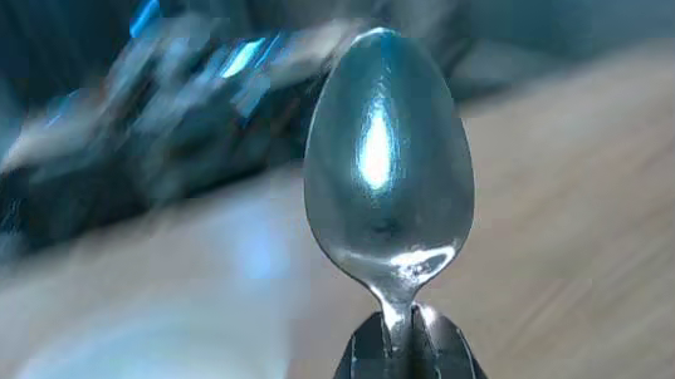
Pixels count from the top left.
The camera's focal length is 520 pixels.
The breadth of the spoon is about 41mm.
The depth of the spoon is 116mm.
